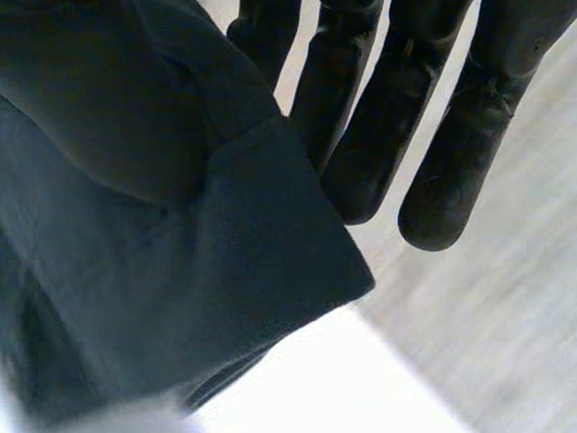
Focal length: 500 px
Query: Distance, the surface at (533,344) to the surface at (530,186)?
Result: 18.1 cm or so.
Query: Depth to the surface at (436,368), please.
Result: About 60.8 cm from the camera.
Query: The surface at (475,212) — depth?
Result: About 61.1 cm.
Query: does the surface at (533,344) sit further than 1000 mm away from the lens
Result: no
